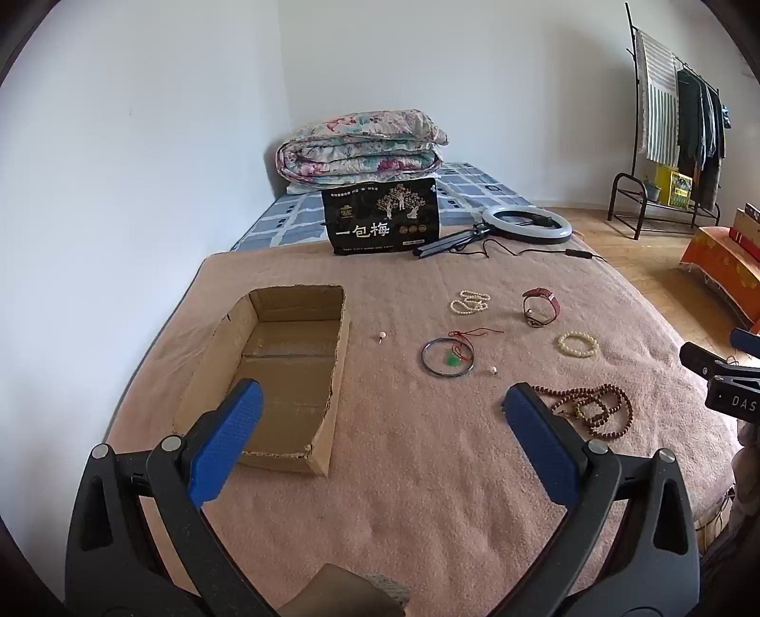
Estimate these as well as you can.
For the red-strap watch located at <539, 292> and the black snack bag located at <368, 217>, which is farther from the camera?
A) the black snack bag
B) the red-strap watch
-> A
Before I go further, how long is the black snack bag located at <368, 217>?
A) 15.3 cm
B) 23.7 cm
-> B
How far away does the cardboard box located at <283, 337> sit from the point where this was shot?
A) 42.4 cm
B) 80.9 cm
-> A
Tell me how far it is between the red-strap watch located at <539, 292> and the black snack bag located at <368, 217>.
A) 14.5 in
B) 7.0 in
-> A
